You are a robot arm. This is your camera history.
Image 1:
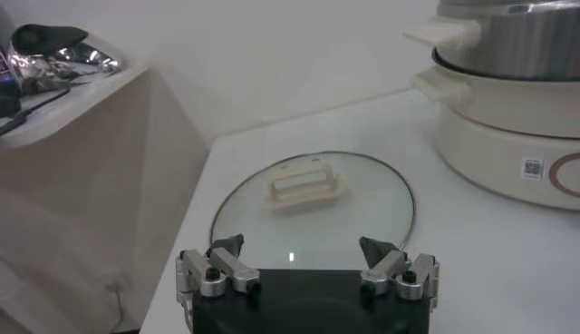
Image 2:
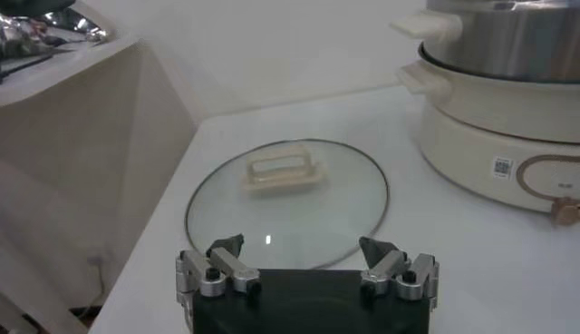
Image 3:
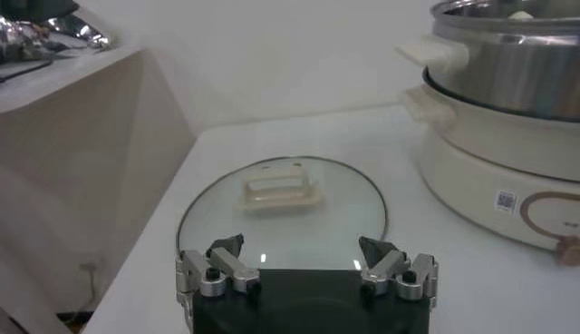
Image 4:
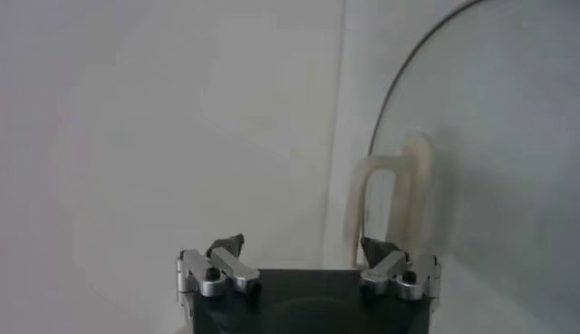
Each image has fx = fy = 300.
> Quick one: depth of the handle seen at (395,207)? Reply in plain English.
Along the camera's viewing axis, the handle seen at (395,207) is 23cm out.
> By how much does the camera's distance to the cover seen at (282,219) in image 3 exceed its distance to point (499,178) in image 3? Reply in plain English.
The cover seen at (282,219) in image 3 is farther from the camera than point (499,178) in image 3 by 11cm.
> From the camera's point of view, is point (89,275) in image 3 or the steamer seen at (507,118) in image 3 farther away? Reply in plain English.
Depth comparison of the steamer seen at (507,118) in image 3 and point (89,275) in image 3: the farther is point (89,275) in image 3.
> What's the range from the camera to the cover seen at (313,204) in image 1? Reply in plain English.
The cover seen at (313,204) in image 1 sits 42cm from the camera.
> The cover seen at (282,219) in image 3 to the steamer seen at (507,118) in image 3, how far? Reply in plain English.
The actual distance between the cover seen at (282,219) in image 3 and the steamer seen at (507,118) in image 3 is close to 27cm.
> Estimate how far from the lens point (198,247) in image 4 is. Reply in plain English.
The estimated depth of point (198,247) in image 4 from the camera is 53cm.
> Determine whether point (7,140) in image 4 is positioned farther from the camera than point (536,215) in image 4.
yes
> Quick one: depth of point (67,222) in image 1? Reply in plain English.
Looking through the camera, point (67,222) in image 1 is about 84cm away.
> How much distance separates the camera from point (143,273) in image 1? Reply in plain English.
Point (143,273) in image 1 is at a depth of 95cm.
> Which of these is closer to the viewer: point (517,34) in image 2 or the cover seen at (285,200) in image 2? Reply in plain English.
Comparing point (517,34) in image 2 with the cover seen at (285,200) in image 2, the nearer to the camera is point (517,34) in image 2.
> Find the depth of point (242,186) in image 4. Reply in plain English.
From where the picture was taken, point (242,186) in image 4 is about 52cm away.
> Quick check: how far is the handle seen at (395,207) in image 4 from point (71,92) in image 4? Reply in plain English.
The estimated distance from point (71,92) in image 4 to the handle seen at (395,207) in image 4 is 51cm.
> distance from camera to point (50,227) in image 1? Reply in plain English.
The range from the camera to point (50,227) in image 1 is 84cm.
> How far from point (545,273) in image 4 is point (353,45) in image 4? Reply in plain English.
Point (353,45) in image 4 and point (545,273) in image 4 are 37cm apart.
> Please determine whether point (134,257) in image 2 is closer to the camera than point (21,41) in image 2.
yes
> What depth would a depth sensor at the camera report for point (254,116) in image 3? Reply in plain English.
Point (254,116) in image 3 sits 68cm from the camera.
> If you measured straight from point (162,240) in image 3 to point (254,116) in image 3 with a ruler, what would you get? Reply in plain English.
The real-world distance between point (162,240) in image 3 and point (254,116) in image 3 is approximately 37cm.
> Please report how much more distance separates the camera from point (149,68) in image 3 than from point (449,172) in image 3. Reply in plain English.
The additional distance from the camera to point (149,68) in image 3, beyond point (449,172) in image 3, is 28cm.
